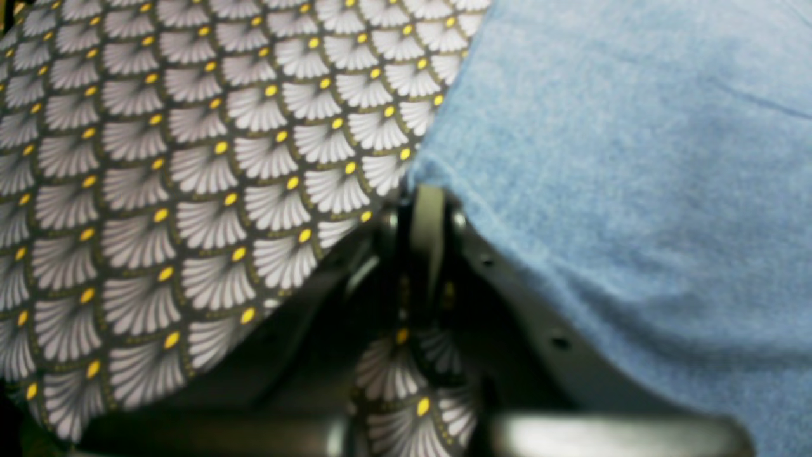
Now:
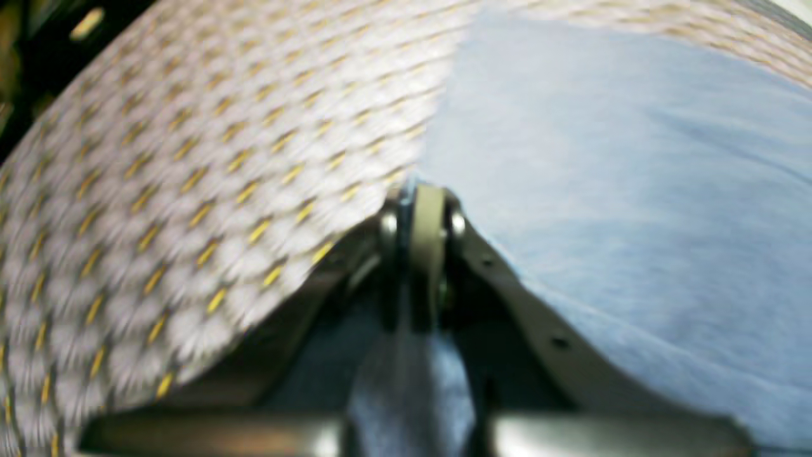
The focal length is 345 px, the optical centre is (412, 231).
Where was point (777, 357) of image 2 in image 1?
[792, 78]
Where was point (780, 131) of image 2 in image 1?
out of view
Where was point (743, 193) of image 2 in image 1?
out of view
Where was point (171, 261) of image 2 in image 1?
out of view
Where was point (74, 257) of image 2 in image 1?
out of view
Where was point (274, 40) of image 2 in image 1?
out of view
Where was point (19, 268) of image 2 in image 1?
out of view
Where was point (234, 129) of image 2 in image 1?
out of view
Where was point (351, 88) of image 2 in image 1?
out of view
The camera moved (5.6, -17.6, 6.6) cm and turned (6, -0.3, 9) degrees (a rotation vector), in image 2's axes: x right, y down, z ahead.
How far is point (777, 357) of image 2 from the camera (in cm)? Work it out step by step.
Match in image 1: (792, 78)
Lens distortion: too large to triangulate
Depth: about 16.4 cm
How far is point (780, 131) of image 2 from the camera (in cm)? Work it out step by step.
Match in image 1: out of view, so can't triangulate
Depth: about 23.4 cm
